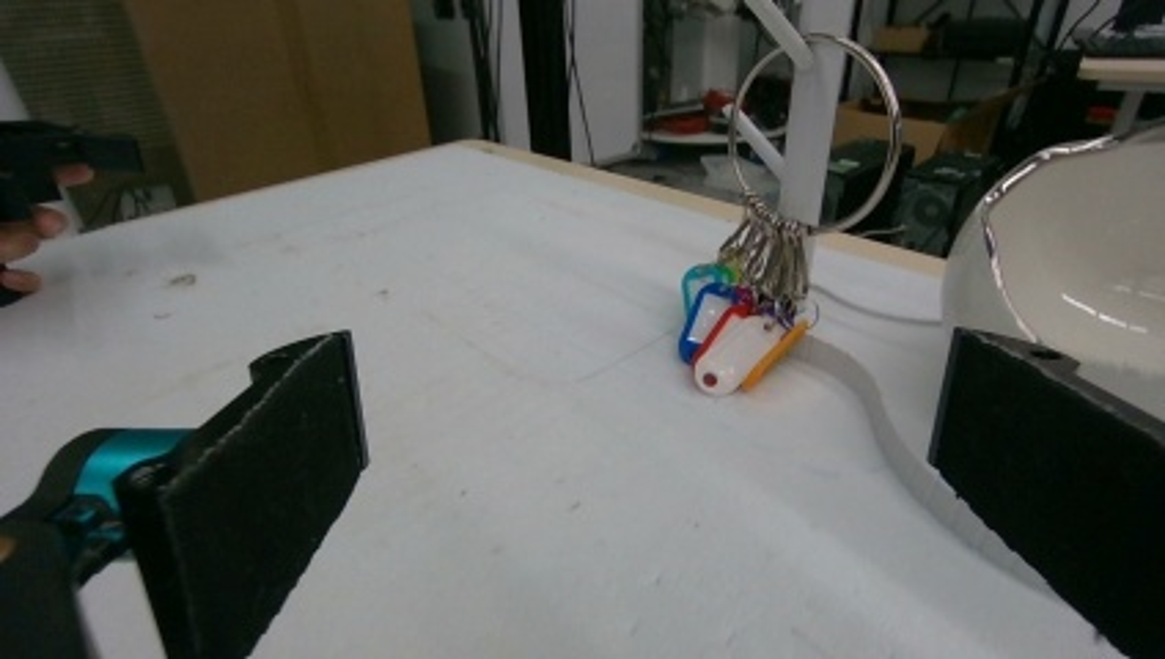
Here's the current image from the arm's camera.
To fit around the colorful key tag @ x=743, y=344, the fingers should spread 2.2 cm.
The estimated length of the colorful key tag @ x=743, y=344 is 4.7 cm.
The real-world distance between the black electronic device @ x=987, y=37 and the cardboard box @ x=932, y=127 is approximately 59.0 cm.
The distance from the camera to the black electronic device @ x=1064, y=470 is 8.1 cm.
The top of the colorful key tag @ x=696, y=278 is 3.6 cm above the table.
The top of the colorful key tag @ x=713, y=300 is 3.0 cm above the table.
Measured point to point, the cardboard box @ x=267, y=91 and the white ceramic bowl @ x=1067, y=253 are 198.8 cm apart.
